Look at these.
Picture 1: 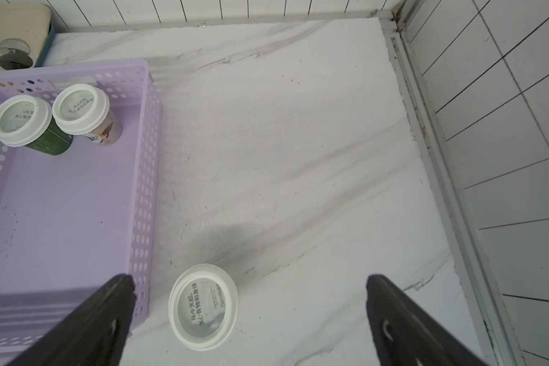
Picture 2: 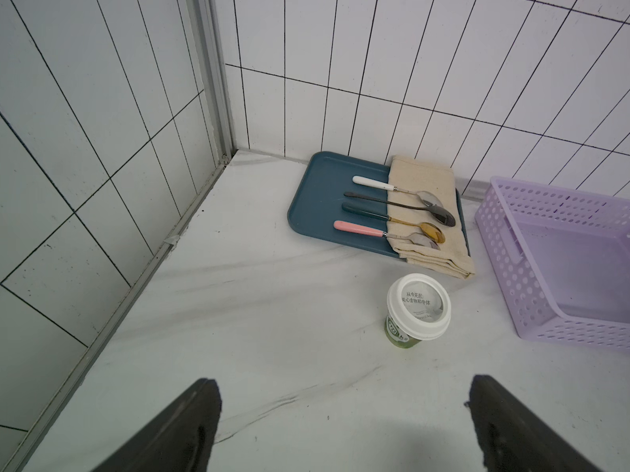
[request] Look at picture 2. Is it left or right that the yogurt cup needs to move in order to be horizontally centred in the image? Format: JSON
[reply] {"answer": "left"}
